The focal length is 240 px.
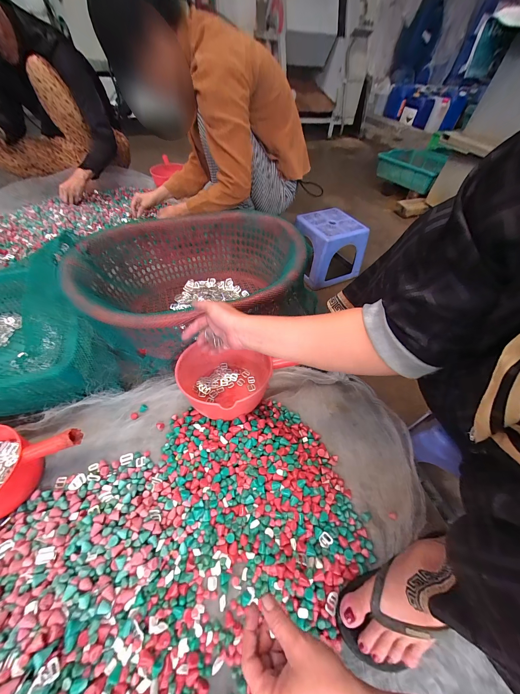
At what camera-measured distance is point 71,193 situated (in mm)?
996

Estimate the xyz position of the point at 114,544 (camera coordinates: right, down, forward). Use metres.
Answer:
(-0.216, 0.292, 0.364)

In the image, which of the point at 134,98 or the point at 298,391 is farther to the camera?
the point at 134,98

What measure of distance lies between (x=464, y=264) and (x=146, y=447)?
21.66 inches

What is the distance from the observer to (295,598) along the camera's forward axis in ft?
1.181

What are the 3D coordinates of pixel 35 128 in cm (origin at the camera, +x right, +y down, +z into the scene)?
(-98.2, -95.5, 107.0)

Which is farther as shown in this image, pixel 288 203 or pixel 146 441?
pixel 288 203

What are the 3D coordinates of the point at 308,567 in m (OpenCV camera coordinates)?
(0.075, 0.341, 0.379)

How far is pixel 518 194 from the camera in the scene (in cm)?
15.3

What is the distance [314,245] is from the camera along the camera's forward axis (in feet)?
2.935

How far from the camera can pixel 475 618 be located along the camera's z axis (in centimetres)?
18.3

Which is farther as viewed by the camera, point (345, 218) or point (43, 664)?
point (345, 218)

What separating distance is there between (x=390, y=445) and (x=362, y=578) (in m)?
0.225

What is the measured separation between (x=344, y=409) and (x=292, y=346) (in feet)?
0.944

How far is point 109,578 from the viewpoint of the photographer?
337 millimetres

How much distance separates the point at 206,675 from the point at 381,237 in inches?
65.27

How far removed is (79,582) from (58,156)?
1.589 metres

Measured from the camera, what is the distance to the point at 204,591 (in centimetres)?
37.0

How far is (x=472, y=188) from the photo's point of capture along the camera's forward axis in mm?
186

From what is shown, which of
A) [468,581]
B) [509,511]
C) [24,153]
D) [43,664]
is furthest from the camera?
[24,153]

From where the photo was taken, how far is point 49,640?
0.946 ft

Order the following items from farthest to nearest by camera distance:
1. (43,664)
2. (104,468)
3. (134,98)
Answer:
(134,98) > (104,468) > (43,664)

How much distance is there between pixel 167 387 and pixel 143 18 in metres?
0.780
